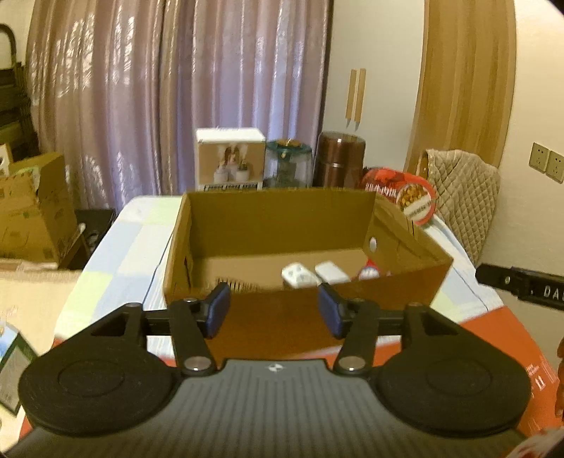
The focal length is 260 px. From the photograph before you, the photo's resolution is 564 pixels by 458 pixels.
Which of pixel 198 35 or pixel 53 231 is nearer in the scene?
pixel 53 231

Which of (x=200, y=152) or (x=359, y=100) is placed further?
(x=359, y=100)

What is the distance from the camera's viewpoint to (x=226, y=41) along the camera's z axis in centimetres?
111.2

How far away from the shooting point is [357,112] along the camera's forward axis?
36.94 inches

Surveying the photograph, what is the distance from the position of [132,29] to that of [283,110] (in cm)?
98.1

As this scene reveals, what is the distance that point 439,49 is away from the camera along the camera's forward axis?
0.507m

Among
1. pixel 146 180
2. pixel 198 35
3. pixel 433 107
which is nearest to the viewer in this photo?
pixel 433 107

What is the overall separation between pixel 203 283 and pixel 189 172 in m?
1.143

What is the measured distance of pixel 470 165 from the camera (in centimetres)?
65.4

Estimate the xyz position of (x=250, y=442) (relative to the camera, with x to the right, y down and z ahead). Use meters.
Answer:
(-0.005, 0.041, 0.036)

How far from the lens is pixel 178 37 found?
0.995 m

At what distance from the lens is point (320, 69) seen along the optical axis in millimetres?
1214

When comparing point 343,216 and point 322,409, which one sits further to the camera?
point 343,216

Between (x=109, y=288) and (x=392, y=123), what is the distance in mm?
854

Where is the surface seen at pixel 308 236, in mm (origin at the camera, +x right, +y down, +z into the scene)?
(59, 23, 467)

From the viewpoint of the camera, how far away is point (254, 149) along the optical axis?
0.493 m

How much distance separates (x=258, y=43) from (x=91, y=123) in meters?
1.027

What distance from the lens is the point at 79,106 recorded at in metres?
1.084

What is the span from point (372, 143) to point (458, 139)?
31.4 centimetres

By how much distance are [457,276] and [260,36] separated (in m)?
1.342

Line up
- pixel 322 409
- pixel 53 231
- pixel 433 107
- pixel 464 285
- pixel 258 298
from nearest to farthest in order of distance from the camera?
pixel 322 409, pixel 258 298, pixel 464 285, pixel 433 107, pixel 53 231

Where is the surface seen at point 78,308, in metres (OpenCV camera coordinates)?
(-0.299, 0.129, 0.302)

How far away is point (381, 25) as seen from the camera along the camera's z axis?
678mm
